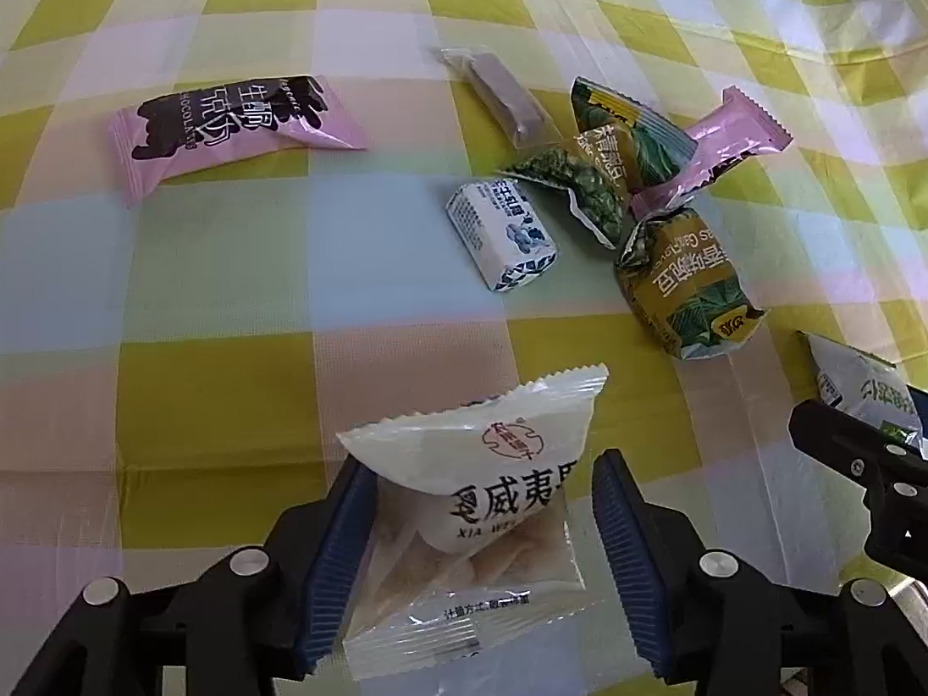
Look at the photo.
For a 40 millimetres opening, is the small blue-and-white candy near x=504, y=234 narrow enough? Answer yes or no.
Yes
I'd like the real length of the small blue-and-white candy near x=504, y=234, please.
36 millimetres
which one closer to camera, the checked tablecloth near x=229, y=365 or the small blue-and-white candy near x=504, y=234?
The checked tablecloth
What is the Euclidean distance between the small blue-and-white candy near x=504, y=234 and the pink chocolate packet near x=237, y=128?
89 millimetres
